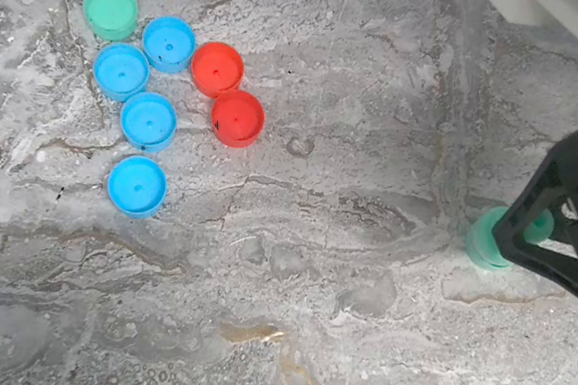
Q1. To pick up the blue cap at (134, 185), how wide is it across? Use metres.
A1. 0.026 metres

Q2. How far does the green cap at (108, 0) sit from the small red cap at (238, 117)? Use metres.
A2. 0.086 metres

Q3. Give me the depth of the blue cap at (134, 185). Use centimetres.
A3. 24.2 centimetres

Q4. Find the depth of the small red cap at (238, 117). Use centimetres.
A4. 25.8 centimetres

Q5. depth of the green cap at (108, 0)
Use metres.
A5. 0.263 metres

